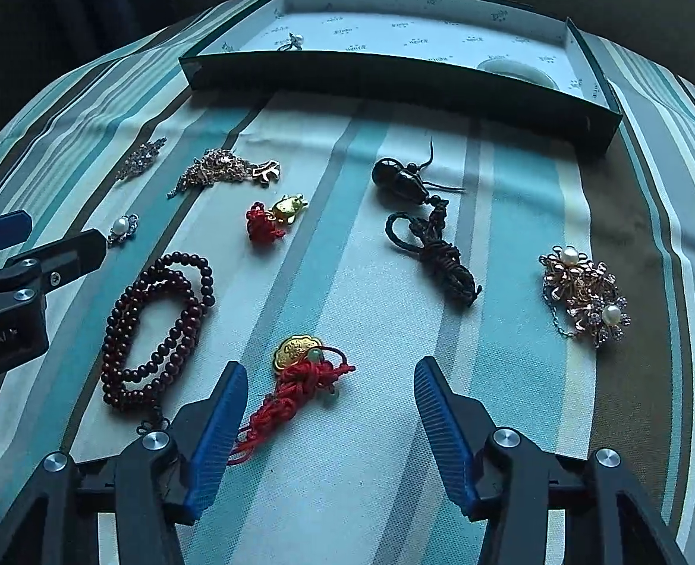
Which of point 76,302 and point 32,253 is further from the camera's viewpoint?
point 76,302

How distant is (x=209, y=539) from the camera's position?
4.16 inches

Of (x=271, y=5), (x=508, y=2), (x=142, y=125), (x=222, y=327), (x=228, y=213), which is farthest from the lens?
(x=271, y=5)

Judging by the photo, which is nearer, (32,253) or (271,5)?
(32,253)

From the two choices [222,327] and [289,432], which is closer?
[289,432]

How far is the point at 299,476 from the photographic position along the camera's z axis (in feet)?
0.390

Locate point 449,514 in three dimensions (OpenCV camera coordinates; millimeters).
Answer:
(37, 83, 108)

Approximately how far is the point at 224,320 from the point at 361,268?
65 millimetres

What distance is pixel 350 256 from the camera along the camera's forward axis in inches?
6.51

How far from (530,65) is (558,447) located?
277 mm

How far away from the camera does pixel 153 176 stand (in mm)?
209

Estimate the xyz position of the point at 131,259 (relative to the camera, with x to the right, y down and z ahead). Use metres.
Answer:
(-0.119, -0.013, 0.175)

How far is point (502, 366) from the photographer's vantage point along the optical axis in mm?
134

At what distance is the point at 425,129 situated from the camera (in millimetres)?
208

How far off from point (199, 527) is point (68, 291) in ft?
0.499

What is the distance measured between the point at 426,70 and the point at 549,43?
22.5 centimetres

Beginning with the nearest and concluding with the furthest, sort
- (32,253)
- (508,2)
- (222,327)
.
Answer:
(32,253) < (222,327) < (508,2)

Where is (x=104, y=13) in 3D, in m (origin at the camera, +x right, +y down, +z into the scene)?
(-0.540, -0.610, 0.511)

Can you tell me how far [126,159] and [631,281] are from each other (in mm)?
333

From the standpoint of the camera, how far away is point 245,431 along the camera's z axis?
126 mm

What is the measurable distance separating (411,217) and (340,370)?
7.6 cm

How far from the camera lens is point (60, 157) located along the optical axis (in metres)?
0.244

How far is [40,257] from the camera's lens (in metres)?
0.101
